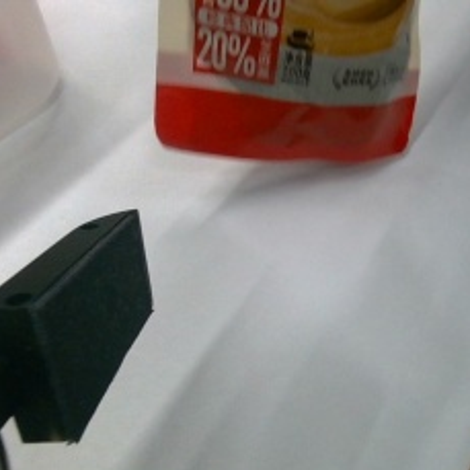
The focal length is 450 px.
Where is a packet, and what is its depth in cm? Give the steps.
Position in the image: (288, 74)
Opposite edges: (157, 81), (417, 81)
Size in the image = 417 − 157 = 260 px
Actual size ≈ 8.6 cm
Distance from the camera = focal length × actual size ÷ size in the image = 450 × 8.6 ÷ 260 = 14.9 cm
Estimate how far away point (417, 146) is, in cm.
17.8
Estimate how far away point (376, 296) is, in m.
0.144
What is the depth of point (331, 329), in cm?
13.7
